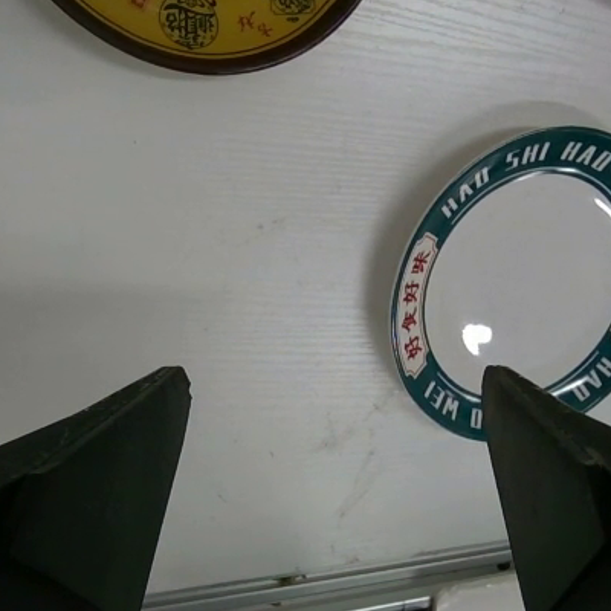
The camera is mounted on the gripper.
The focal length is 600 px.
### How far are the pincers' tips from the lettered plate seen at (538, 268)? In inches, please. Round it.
8

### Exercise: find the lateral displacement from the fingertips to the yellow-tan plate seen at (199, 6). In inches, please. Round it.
2 to the left

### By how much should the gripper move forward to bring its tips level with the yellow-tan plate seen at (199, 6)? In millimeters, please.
153

